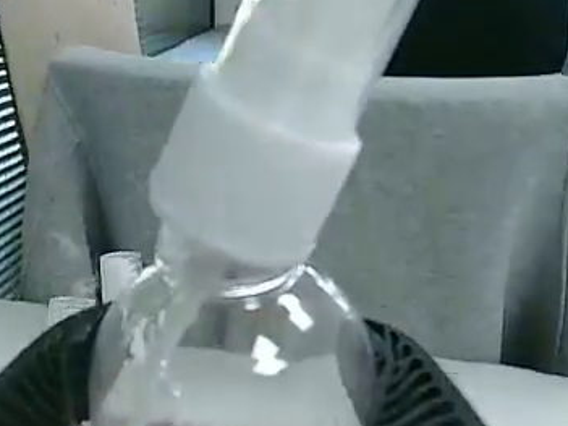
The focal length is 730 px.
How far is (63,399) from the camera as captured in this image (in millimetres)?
105

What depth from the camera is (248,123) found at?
0.092m

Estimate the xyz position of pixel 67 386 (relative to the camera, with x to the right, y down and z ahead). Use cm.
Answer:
(-3.3, 2.6, 10.8)

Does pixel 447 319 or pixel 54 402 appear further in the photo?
pixel 447 319

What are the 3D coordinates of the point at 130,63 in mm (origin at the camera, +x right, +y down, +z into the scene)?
(-106, -102, 497)

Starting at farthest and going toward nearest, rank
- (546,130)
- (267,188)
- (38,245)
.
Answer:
(38,245) > (546,130) > (267,188)

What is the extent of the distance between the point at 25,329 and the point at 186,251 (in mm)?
486

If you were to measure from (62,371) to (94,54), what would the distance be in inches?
17.56

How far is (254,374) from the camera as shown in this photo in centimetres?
11.0

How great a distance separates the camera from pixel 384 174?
460 mm

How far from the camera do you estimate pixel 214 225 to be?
98 millimetres

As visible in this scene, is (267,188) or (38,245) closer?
(267,188)

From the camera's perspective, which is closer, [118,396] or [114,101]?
[118,396]

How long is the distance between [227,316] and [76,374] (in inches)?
1.03

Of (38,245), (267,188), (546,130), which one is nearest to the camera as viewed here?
(267,188)

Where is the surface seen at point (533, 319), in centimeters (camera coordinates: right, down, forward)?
(16.4, 7.0, 49.2)

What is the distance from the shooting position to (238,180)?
0.095 meters

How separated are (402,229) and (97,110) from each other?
22.2 centimetres

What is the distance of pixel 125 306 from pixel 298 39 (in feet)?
0.169

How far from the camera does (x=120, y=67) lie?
49.4 cm

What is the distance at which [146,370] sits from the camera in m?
0.109

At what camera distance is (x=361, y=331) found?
122 millimetres

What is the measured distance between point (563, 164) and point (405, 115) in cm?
9.8
